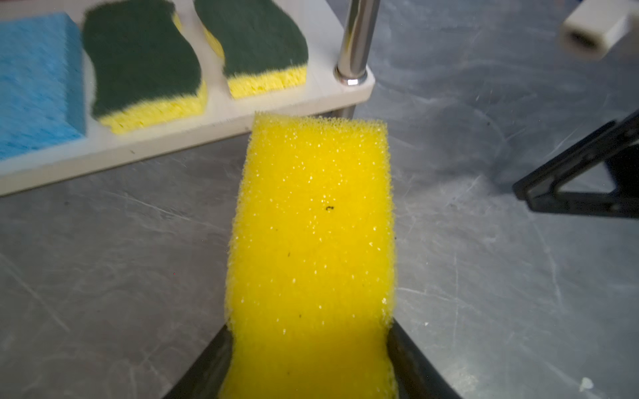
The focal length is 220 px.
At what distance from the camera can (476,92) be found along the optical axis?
30.3 centimetres

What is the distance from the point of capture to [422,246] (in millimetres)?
212

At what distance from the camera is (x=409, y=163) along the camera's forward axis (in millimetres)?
248

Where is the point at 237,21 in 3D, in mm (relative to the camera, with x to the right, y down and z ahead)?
(-62, -135, 185)

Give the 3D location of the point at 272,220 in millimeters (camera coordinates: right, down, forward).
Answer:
(-17, 10, 94)

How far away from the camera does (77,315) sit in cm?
17.2

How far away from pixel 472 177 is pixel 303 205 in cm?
23.6

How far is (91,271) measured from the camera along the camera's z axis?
18.4cm

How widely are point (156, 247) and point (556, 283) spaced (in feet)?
1.191

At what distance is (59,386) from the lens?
0.507ft

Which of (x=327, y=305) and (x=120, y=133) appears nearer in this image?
(x=327, y=305)

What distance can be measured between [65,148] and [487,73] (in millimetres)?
474

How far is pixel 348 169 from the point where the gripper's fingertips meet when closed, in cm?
6.6

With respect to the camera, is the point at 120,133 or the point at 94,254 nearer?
the point at 120,133

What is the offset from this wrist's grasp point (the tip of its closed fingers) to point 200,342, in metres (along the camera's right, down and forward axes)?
(-0.084, 0.054, 0.076)

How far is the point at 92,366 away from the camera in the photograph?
16.0 cm

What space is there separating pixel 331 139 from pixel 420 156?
0.183m

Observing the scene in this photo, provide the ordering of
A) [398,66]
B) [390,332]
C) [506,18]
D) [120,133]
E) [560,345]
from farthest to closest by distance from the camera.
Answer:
[506,18] → [398,66] → [560,345] → [120,133] → [390,332]

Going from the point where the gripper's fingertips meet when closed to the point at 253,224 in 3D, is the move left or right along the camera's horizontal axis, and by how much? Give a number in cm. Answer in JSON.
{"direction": "left", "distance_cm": 2.4}

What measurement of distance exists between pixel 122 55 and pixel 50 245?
16.3 cm

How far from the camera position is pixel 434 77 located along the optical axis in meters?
0.310

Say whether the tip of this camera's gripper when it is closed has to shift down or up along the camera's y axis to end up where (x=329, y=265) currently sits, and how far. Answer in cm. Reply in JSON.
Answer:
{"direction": "up", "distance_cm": 2.5}

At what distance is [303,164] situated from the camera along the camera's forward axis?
10.5 cm

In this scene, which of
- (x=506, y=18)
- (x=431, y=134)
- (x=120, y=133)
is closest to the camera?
(x=120, y=133)

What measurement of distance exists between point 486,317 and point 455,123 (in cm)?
20.3

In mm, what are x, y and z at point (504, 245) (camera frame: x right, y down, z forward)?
(188, 46, 217)
